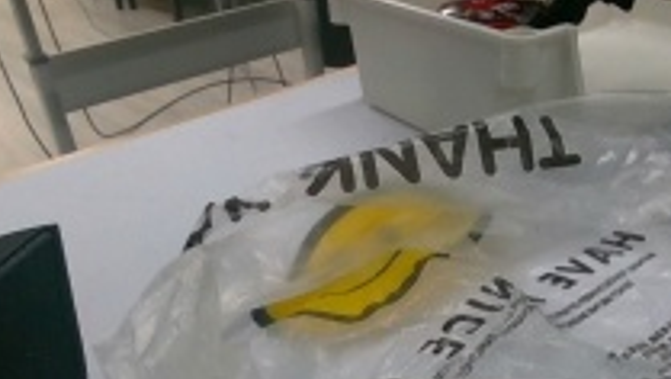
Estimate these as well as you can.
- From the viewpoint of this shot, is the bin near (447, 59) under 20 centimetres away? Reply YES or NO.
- NO
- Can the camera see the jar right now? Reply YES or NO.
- NO
